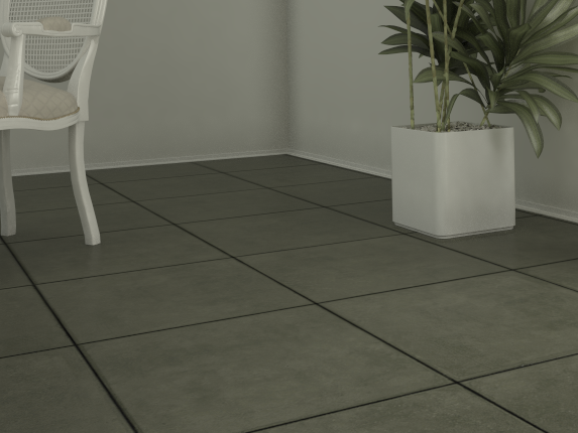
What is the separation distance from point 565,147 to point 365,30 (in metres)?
1.56

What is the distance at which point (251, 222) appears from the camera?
11.0 ft

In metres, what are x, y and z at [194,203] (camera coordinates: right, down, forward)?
(-0.39, -0.06, 3.79)

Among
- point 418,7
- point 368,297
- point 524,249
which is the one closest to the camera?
point 368,297

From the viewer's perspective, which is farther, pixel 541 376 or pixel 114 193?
pixel 114 193

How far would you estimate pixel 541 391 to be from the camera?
5.52 ft

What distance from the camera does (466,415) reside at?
1.60 meters

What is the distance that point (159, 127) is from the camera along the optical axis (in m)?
5.11

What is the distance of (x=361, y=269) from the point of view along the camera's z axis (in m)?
2.61

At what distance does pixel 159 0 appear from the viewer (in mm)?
4982

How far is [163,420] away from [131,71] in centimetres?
360

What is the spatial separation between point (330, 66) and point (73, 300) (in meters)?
2.74

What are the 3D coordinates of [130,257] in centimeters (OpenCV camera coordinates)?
(-49, 12, 288)

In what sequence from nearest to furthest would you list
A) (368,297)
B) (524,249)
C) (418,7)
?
1. (368,297)
2. (524,249)
3. (418,7)

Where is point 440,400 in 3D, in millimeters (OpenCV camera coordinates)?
(274, 328, 1667)

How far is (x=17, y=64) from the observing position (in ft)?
8.62

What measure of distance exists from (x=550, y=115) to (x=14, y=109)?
171cm

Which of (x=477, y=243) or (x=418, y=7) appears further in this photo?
(x=418, y=7)

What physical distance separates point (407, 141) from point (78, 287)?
119 centimetres

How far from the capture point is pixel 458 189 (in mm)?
2950

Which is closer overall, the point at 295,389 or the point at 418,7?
the point at 295,389

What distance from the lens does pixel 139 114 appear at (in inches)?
199

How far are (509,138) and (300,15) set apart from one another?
241 centimetres
